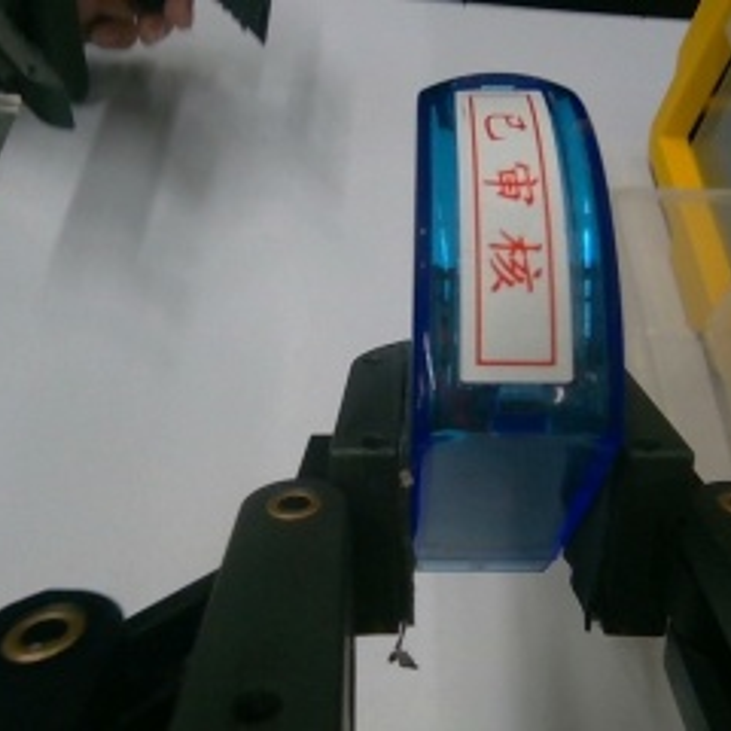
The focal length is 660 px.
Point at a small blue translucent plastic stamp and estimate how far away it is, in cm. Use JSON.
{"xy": [519, 330], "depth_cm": 7.0}
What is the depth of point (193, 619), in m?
0.067
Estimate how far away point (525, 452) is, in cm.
7.2
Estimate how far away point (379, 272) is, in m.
0.320
